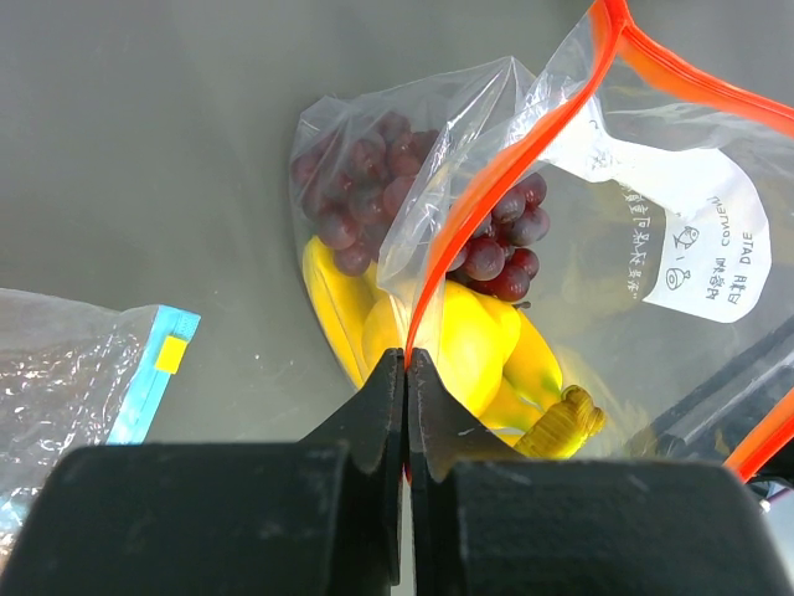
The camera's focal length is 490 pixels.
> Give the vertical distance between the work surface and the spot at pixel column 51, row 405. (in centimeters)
7 cm.
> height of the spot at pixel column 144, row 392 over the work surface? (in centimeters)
8 cm.
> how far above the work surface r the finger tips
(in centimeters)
16 cm.
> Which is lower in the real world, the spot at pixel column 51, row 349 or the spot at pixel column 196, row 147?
The spot at pixel column 196, row 147.
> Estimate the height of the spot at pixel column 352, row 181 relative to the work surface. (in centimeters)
4 cm.
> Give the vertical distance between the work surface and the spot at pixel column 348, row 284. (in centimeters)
4 cm.
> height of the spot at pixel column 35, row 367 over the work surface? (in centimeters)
7 cm.
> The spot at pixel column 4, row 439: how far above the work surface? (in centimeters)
7 cm.
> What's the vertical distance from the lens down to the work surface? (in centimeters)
30 cm.
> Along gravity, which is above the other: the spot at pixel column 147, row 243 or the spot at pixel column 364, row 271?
The spot at pixel column 364, row 271.
